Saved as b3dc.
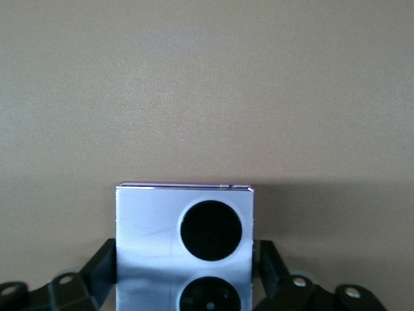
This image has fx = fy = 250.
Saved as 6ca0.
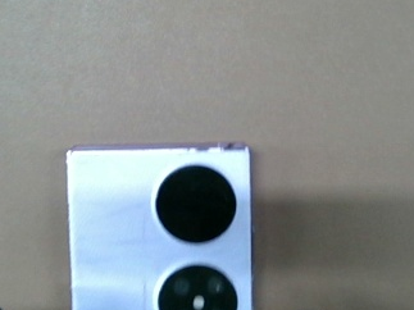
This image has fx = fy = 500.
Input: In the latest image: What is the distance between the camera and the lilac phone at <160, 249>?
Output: 7.8 inches
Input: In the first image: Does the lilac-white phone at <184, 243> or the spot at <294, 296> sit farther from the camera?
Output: The lilac-white phone at <184, 243>
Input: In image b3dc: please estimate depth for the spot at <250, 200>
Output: 5.1 inches
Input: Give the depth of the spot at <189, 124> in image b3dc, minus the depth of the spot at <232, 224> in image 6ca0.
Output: -2.0 inches
